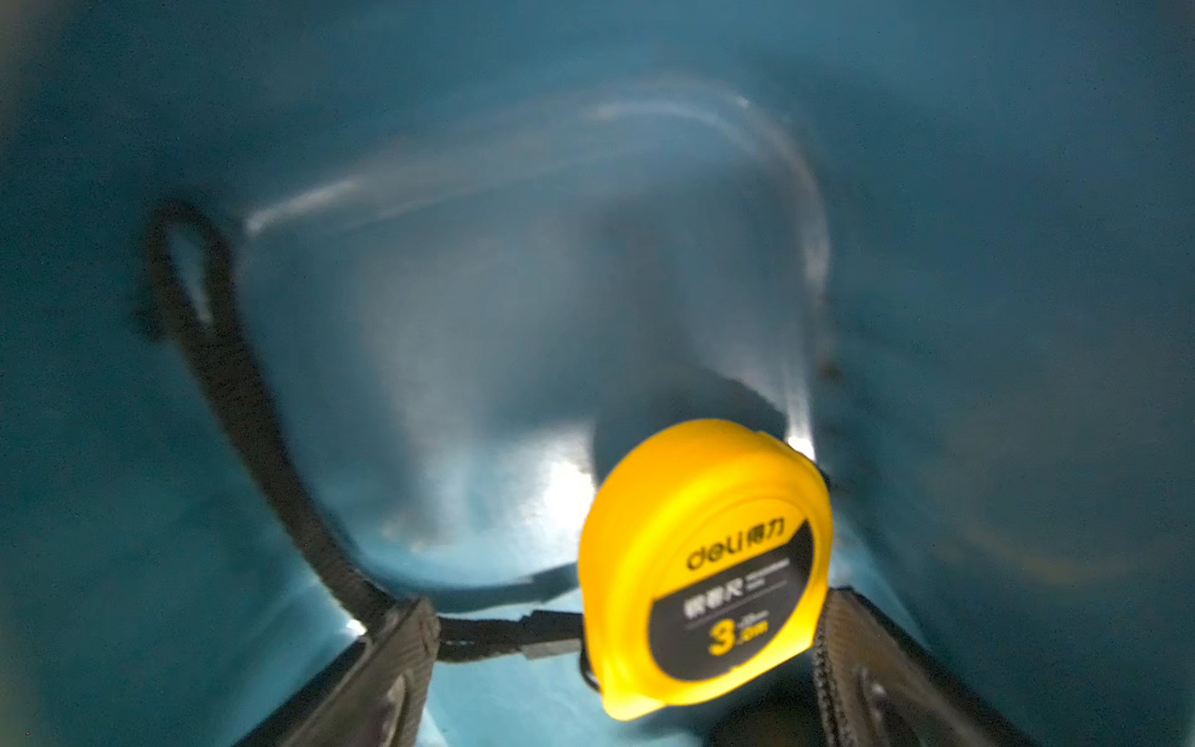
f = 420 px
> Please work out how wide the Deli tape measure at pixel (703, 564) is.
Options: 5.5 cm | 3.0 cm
5.5 cm
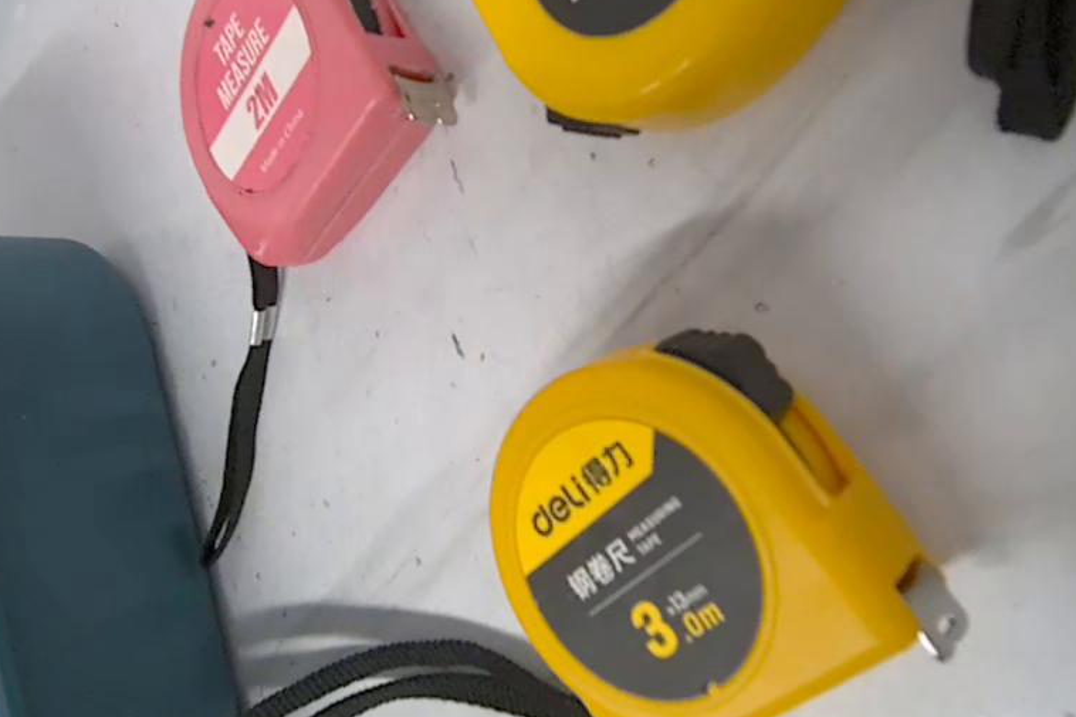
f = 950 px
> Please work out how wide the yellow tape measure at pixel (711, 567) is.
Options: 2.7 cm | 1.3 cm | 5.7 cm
5.7 cm
